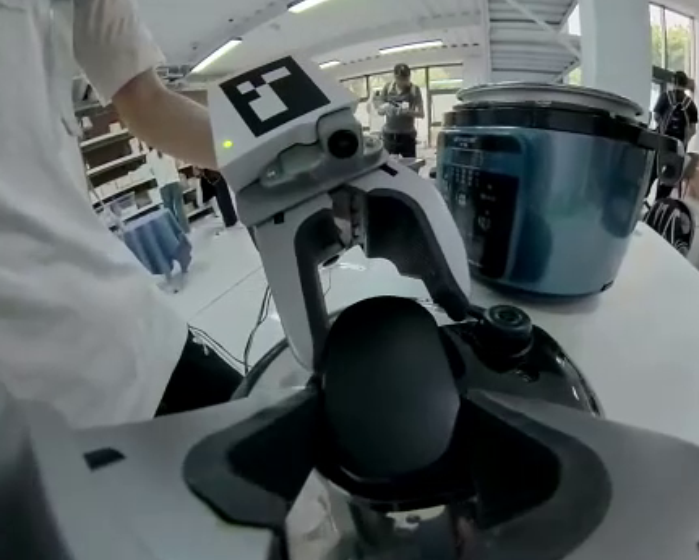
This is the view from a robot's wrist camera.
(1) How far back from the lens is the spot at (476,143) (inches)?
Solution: 6.9 inches.
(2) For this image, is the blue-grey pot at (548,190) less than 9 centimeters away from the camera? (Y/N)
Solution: N.
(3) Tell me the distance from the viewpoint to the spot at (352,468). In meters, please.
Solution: 0.083 meters.
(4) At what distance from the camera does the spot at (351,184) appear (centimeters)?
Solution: 14.7 centimeters.
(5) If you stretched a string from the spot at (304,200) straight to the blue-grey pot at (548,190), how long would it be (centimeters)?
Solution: 18.6 centimeters.
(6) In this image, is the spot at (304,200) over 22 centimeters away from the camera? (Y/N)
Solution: N.
